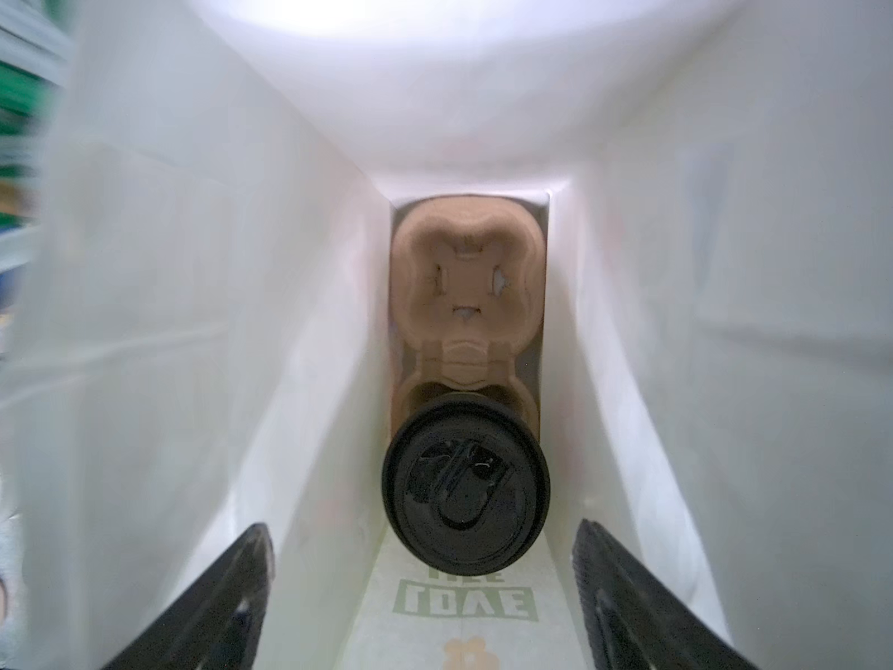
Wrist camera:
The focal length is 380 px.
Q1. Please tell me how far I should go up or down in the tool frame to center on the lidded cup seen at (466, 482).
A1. down by 57 mm

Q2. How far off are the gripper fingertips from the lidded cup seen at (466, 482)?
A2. roughly 94 mm

